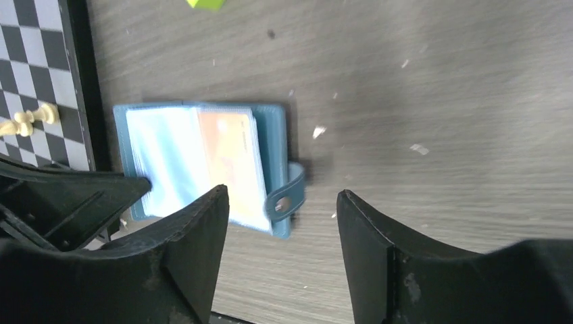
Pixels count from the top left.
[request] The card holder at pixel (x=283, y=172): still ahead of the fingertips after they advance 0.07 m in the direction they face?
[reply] no
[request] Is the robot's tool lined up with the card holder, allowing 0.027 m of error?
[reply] no
